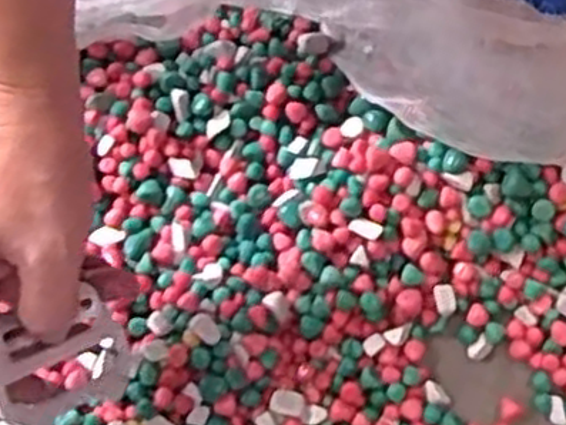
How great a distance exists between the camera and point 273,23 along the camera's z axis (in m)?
0.48

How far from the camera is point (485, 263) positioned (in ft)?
1.46

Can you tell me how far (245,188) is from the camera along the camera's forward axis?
466 mm

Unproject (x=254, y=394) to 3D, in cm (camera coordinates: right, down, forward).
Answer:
(-1.2, 8.0, 42.7)

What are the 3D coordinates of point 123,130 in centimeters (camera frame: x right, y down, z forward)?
(-8.0, -4.2, 46.9)

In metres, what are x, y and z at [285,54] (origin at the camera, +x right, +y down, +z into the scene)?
(0.002, -0.082, 0.469)

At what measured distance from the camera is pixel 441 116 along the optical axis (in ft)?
1.42

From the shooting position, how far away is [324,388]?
1.422 feet

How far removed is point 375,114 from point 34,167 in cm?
18.9

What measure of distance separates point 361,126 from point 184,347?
0.450 ft

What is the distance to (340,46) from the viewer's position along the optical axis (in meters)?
0.47

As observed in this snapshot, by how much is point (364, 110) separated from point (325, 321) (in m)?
0.11

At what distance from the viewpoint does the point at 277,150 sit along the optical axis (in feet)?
1.55

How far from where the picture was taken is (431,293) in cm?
44.3

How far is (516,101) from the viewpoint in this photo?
421 millimetres
